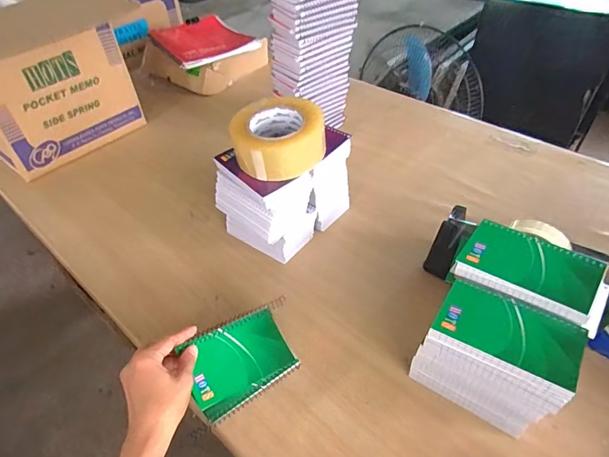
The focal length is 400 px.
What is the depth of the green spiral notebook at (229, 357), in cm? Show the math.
Opposite edges: (191, 396), (288, 344)
Physical size ≈ 13.7 cm
Apparent size = √((288 − 191)² + (396 − 344)²) = 110 px
Distance = focal length × physical size / apparent size = 400 × 13.7 / 110 = 49.8 cm
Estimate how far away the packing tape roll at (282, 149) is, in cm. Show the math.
Opposite edges: (230, 138), (325, 138)
Physical size ≈ 13.7 cm
Apparent size = 325 − 230 = 95 px
Distance = focal length × physical size / apparent size = 400 × 13.7 / 95 = 57.7 cm
